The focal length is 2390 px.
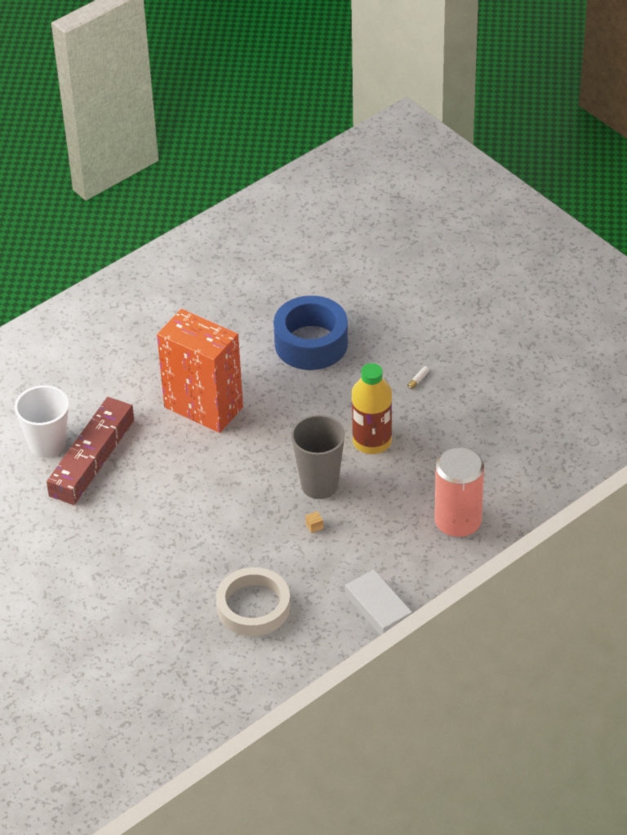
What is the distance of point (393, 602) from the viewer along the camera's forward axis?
3.233 m

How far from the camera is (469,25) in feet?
14.652

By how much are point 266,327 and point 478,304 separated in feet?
1.074

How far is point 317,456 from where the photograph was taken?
10.855 feet

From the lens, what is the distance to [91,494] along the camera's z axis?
11.182ft

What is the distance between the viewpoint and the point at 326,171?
3869 mm

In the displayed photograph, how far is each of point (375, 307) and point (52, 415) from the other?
0.535 metres

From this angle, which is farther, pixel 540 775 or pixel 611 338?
pixel 611 338

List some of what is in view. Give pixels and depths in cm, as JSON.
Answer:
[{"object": "battery", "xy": [418, 377], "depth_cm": 353.6}, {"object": "cup", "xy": [318, 454], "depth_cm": 330.6}]

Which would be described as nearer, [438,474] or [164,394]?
[438,474]

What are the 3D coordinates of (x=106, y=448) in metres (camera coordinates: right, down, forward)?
(-0.298, 0.045, 3.439)

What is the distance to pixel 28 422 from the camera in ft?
11.129

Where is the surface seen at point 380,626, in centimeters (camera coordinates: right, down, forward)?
(9.1, 28.2, 320.8)

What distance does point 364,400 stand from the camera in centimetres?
337.4

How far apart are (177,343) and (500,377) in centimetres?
49.7

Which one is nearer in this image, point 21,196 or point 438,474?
point 438,474

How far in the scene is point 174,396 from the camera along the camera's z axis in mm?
3486

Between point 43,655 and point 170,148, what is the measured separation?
214.7 cm
